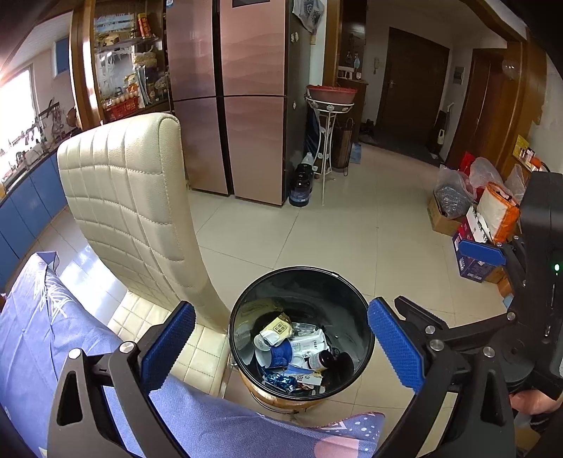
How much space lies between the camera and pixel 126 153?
7.70 inches

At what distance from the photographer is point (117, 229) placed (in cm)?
31.6

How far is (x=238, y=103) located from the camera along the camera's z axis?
1080mm

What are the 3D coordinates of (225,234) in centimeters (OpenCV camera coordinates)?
(-37.1, -3.7, 139.1)

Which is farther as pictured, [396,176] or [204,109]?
[396,176]

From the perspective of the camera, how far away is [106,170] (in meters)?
0.232

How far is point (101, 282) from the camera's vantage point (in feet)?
3.595

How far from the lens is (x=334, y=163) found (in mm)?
1882

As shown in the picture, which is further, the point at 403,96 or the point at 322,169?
the point at 403,96

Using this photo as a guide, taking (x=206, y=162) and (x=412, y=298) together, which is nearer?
(x=412, y=298)

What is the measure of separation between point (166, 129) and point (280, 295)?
13.54 inches

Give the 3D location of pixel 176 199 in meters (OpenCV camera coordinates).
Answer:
(-0.124, -0.047, 0.230)

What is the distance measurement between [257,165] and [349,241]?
2.578 ft

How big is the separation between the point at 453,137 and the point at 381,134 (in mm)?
1230

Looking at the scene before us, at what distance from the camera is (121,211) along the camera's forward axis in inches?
10.74

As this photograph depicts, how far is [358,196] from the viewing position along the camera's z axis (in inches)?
67.91

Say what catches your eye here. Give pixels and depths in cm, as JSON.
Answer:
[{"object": "red basin", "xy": [331, 93], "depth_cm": 108.1}, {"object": "round black trash bin", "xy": [359, 316], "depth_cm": 34.6}, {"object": "small dark brown bottle", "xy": [322, 361], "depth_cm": 40.4}, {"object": "crumpled blue foil wrapper", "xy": [277, 381], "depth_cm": 39.4}, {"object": "beige snack packet", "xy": [277, 329], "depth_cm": 42.9}, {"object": "copper-coloured fridge", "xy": [228, 99], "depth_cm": 107.5}]

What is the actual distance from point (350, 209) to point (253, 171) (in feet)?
2.574
